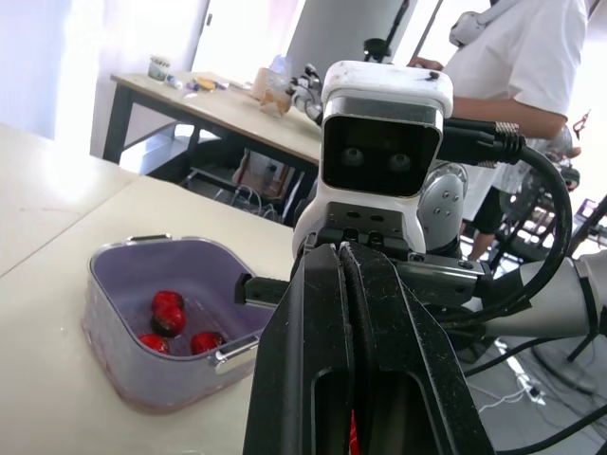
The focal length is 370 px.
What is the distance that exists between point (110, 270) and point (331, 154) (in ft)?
0.933

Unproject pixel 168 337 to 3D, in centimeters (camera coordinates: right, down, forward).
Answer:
(-12.8, 10.5, 35.0)

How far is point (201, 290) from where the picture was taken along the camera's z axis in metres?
0.419

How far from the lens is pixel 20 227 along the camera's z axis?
42.3cm

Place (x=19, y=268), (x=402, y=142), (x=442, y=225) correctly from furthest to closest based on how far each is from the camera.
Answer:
(x=19, y=268)
(x=442, y=225)
(x=402, y=142)

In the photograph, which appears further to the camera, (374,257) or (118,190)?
(118,190)

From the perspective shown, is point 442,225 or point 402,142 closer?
point 402,142

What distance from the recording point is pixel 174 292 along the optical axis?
15.13 inches

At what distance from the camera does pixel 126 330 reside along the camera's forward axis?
0.263m

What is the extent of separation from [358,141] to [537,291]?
0.345ft

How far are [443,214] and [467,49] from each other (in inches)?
32.86

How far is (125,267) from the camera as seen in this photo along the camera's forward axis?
36.3cm

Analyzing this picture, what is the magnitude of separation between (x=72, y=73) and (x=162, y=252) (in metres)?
1.012

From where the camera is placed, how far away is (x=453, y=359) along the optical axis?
0.061 m

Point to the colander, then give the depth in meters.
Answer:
(142,365), 0.263 meters

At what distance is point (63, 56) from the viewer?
105.1 centimetres

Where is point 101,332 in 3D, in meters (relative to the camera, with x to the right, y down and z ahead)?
(-0.161, 0.084, 0.293)

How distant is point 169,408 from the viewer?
29.9cm
